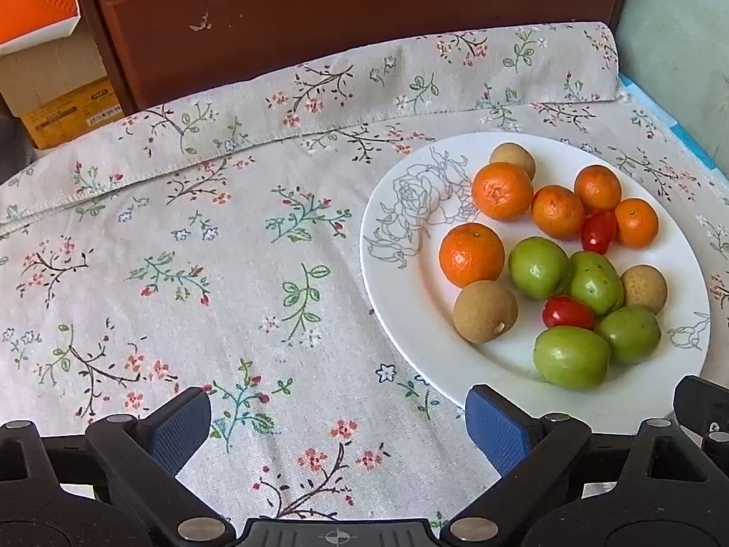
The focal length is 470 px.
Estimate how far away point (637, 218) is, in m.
0.22
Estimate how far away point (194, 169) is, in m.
0.30
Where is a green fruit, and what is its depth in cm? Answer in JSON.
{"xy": [569, 355], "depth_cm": 17.9}
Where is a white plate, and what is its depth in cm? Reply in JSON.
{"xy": [423, 197], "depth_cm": 25.6}
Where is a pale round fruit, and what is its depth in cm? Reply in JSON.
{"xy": [486, 310], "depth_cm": 19.3}
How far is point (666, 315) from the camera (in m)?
0.21
